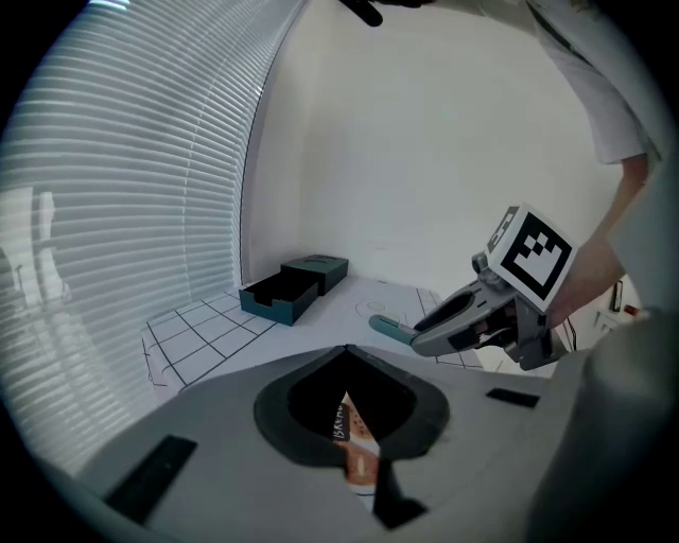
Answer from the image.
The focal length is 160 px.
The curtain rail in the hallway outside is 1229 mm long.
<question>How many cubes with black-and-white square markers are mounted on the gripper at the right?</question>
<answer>There is one marker cube on that gripper.</answer>
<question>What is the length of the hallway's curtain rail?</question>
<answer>1229 mm</answer>
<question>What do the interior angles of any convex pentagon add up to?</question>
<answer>They add up to 540 degrees.</answer>
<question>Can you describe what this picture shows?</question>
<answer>A fisheye view from a gripper shows a white table with a black grid, a dark green box, window blinds on the left, and a person on the right holding another gripper with a marker cube and a teal object at its tip.</answer>
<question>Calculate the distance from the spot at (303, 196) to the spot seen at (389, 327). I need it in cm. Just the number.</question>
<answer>61.6</answer>
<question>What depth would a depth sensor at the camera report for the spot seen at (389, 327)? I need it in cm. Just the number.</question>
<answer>19.2</answer>
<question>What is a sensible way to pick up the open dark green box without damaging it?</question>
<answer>Grip it gently by its side walls so they don't get crushed or bent.</answer>
